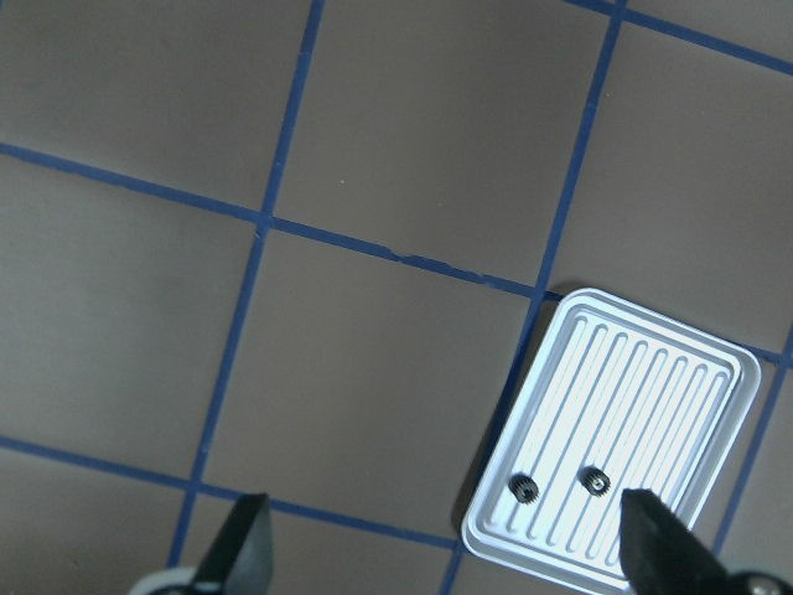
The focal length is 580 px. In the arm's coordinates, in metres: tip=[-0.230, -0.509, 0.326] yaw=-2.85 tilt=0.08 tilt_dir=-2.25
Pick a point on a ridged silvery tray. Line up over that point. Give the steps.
Ridged silvery tray: pixel (637, 397)
Going straight down, the gripper lands at: (389, 340)
Offset right in the picture ~ 0.218 m
Offset up in the picture ~ -0.057 m
Picture right, in the arm's axes = (cos(yaw), sin(yaw)) = (cos(-2.85), sin(-2.85)) = (-0.958, -0.287)
Picture up, in the arm's axes = (-sin(yaw), cos(yaw)) = (0.287, -0.958)
Move = offset right * picture right + offset up * picture up = 0.218 * (-0.958, -0.287) + (-0.057) * (0.287, -0.958) = (-0.225, -0.008) m
Goal = tip + move = (-0.230, -0.509) + (-0.225, -0.008) = (-0.455, -0.517) m
Length of the move = sqrt((-0.225)**2 + (-0.008)**2) = 0.225 m
Lined up already (within 0.02 m)? 0.225 >= 0.02, so no
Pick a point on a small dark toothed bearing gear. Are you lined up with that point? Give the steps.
Small dark toothed bearing gear: pixel (524, 489)
Going straight down, the gripper lands at: (389, 340)
Offset right in the picture ~ 0.115 m
Offset up in the picture ~ -0.132 m
Picture right, in the arm's axes = (cos(yaw), sin(yaw)) = (cos(-2.85), sin(-2.85)) = (-0.958, -0.287)
Picture up, in the arm's axes = (-sin(yaw), cos(yaw)) = (0.287, -0.958)
Move = offset right * picture right + offset up * picture up = 0.115 * (-0.958, -0.287) + (-0.132) * (0.287, -0.958) = (-0.148, 0.093) m
Goal = tip + move = (-0.230, -0.509) + (-0.148, 0.093) = (-0.378, -0.416) m
Length of the move = sqrt((-0.148)**2 + 0.093**2) = 0.175 m
Lined up (within 0.02 m)? 0.175 >= 0.02, so no
